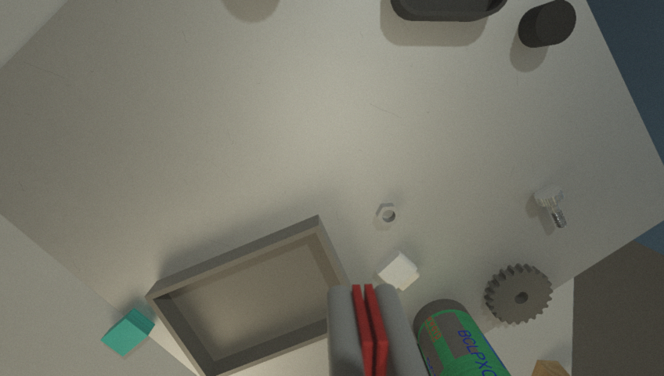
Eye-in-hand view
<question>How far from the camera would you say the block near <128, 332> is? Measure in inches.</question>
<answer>roughly 11.0 in</answer>
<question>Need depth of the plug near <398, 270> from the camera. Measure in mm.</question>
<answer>roughly 280 mm</answer>
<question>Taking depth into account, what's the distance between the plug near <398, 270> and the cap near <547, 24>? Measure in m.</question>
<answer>roughly 0.203 m</answer>
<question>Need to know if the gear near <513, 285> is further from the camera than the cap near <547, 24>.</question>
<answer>yes</answer>
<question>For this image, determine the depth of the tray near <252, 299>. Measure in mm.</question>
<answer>roughly 289 mm</answer>
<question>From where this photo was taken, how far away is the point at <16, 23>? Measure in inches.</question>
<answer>roughly 8.8 in</answer>
